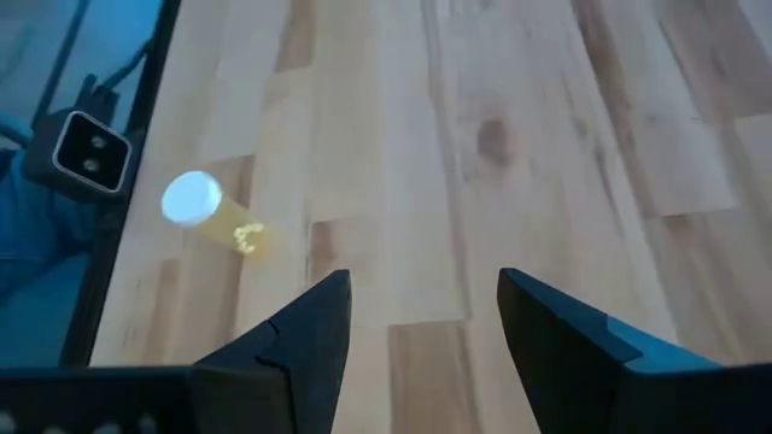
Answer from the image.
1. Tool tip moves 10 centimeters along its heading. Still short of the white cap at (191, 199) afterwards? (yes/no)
No.
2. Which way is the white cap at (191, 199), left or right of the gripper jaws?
Left.
